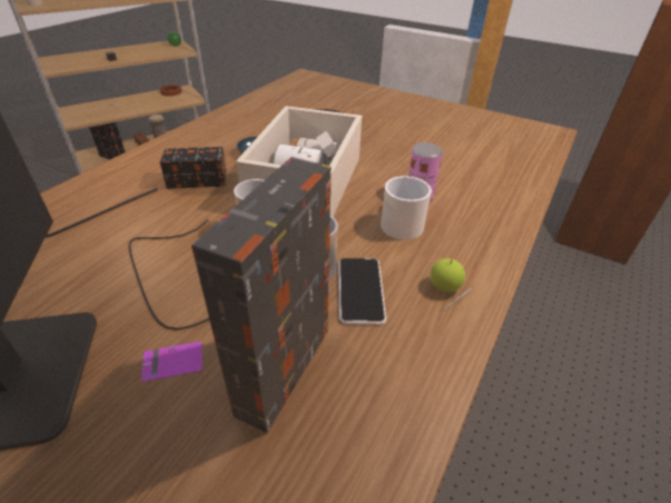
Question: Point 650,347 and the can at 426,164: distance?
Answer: 1.136 meters.

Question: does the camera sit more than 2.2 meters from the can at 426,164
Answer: No.

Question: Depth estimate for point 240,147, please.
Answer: 1.149 meters.

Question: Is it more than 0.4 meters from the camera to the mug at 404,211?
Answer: Yes.

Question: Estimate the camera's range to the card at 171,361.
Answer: 0.655 meters.

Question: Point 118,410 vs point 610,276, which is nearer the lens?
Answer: Point 118,410.

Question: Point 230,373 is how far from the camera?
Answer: 0.514 meters.

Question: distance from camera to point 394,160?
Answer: 1.144 meters.

